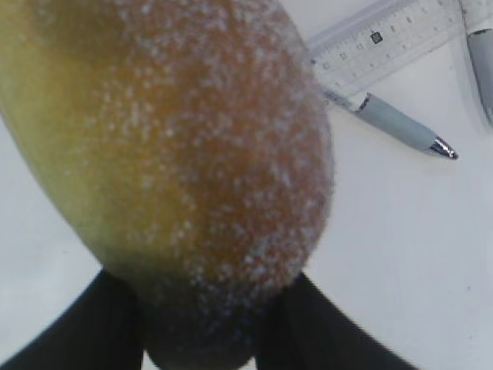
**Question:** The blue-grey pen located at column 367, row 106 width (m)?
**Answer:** 0.012 m

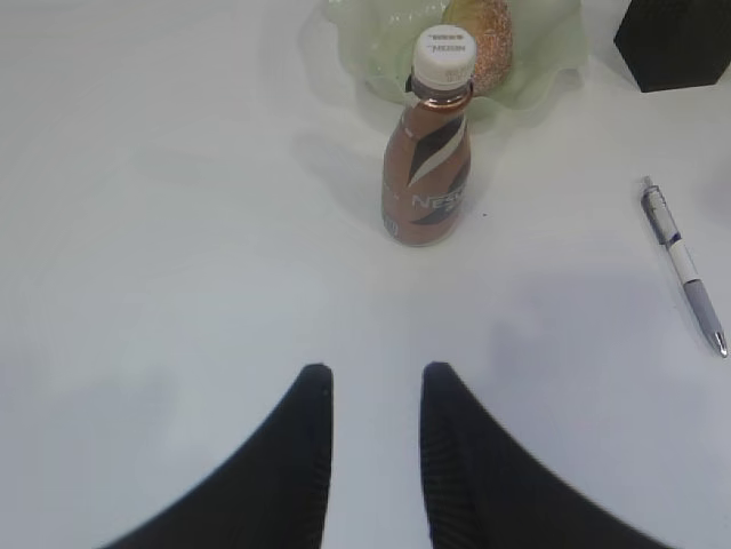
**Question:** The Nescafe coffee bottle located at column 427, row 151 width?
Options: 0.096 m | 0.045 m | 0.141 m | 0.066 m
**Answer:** 0.045 m

